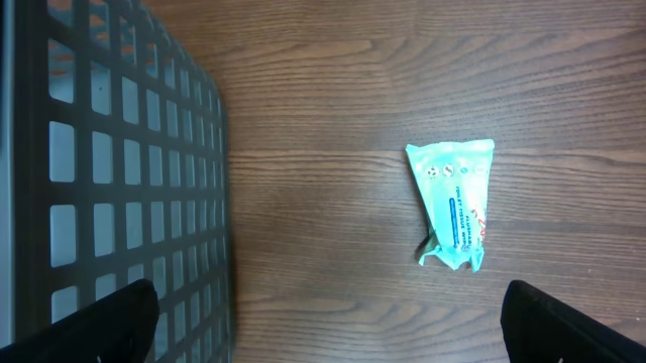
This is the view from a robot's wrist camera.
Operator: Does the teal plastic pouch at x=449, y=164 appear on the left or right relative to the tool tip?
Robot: right
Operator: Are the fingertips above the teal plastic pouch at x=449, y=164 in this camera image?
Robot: no
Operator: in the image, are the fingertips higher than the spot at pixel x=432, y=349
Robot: yes
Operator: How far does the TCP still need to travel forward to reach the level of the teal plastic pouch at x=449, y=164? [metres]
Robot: about 0.231 m
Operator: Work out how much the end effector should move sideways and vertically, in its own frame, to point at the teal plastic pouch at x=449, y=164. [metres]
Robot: 0.125 m to the right / 0.055 m down
